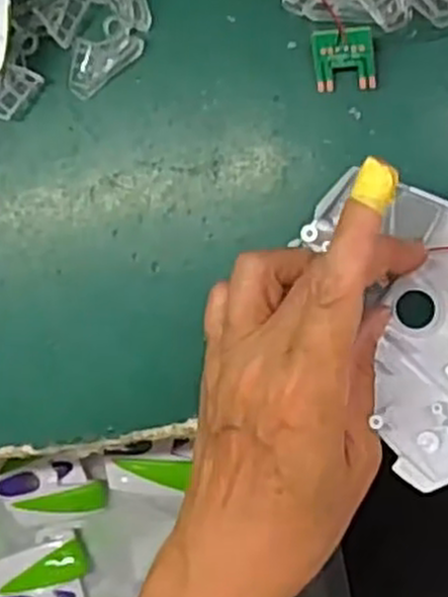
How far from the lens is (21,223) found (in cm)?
36.6

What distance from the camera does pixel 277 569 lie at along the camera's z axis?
0.950 ft

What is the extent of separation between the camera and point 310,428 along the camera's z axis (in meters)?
0.276

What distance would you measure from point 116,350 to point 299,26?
0.163 m

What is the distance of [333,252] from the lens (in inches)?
10.50

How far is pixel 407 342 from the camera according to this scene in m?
0.333

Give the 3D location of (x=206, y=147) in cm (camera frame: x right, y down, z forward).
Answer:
(-0.7, -6.6, 34.6)

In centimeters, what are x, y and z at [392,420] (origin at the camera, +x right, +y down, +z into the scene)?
(6.7, 4.8, 32.3)

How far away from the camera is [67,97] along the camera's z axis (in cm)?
35.8

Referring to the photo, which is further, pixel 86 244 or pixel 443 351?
pixel 86 244

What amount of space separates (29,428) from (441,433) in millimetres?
181

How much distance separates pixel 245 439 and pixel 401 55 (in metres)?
0.168

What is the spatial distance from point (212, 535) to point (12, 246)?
0.160m

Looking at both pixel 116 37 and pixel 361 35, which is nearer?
pixel 361 35

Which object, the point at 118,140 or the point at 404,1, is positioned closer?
the point at 404,1

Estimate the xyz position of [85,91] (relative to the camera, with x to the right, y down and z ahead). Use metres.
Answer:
(-0.062, -0.093, 0.355)

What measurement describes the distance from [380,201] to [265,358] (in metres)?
0.069

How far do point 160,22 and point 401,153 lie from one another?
12.1 cm

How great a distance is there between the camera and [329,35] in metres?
0.320

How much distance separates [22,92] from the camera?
35.7 cm

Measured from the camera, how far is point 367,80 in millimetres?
327
